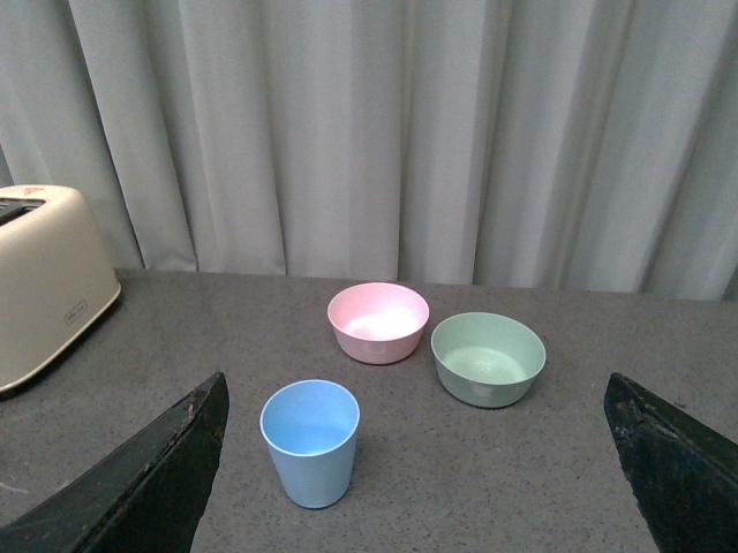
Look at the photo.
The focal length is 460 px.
So how far away from us is point x=593, y=497 in this picture? I need it in cm. No need to be exact.

38

So how far away from us is point x=612, y=172 in this picture? I need it in cm. No need to be exact.

63

So how far away from us is point x=284, y=245 in this picture? I need it in cm. No need to be exact.

70

So how far away from us is point x=409, y=181 in this picture? I need it in cm. No need to be exact.

65

So how far away from us is point x=193, y=197 in this picture? I need it in cm. No need to be exact.

67

So how far away from us is point x=657, y=501 in this picture? I need it in cm. No need to be exact.

8

Need depth of point x=504, y=401 from the camera. I need it in cm. No need to be exact.

46

What's the straight distance from point x=193, y=197 over to point x=612, y=172? I need it in cm. No need to be exact.

59

